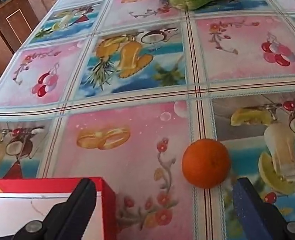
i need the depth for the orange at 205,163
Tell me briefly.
13.7 centimetres.
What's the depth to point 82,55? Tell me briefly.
29.4 centimetres or so.
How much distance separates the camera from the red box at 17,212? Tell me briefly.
It's roughly 16.5 centimetres from the lens.
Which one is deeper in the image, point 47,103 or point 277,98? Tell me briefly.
The more distant is point 47,103.
